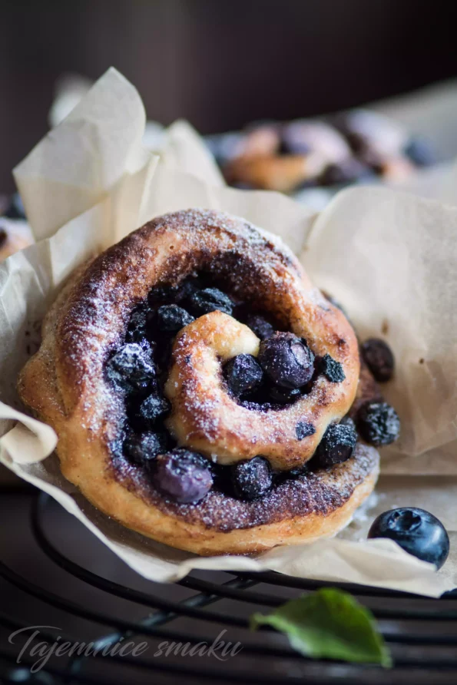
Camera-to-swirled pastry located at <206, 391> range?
203 mm
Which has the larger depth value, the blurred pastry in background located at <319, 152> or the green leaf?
the blurred pastry in background
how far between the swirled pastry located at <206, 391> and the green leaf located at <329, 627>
54 mm
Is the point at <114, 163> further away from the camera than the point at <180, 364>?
yes
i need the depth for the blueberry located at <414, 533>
207 mm
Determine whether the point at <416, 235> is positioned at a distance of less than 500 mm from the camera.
yes
